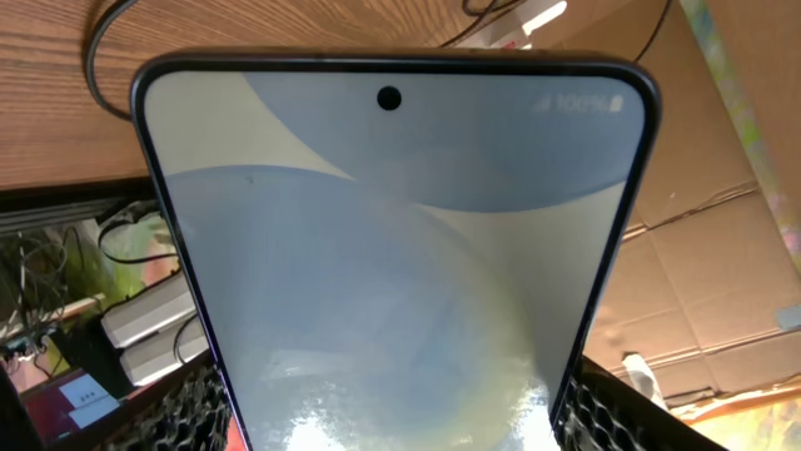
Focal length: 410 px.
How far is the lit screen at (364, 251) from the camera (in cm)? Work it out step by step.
Physical span ≈ 7.4 cm
Endpoints: (179, 251), (616, 251)
Apparent span = 616 − 179 = 437 px
Depth = focal length × physical span ÷ apparent span = 410 × 7.4 ÷ 437 = 6.9 cm
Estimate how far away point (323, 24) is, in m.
0.32
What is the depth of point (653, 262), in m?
0.89
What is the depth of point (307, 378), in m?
0.09
